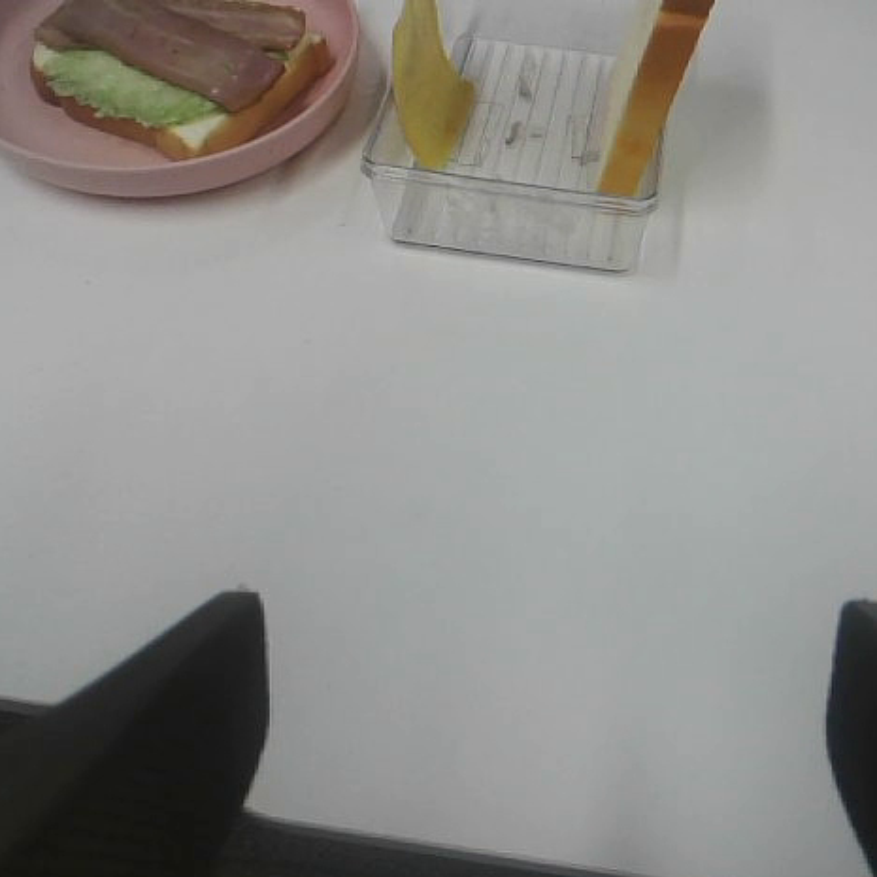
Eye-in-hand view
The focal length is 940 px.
Prompt: Estimate the vertical offset, in the gripper's own frame, from the end-effector axis to the cheese at pixel (432, 95).
Response: Up 2 inches

Prompt: Could you estimate how far the bread at pixel (223, 131) is from the fingertips of the gripper?
Response: 16 inches

Prompt: Give the horizontal offset in the image from the fingertips to the cheese at pixel (432, 95).
Response: Left 2 inches

